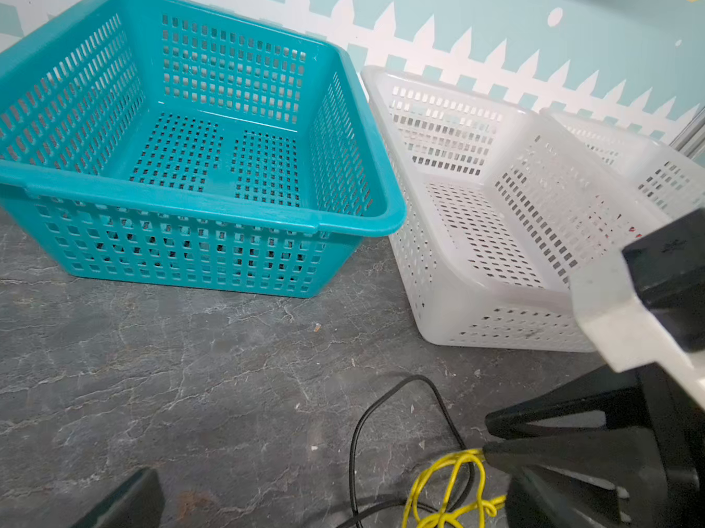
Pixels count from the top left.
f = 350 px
To be in line with the teal basket located at 167,132, the fingertips should slide 18.6 cm left.
In the wrist camera frame, the gripper points at the teal basket located at 167,132 by going up.
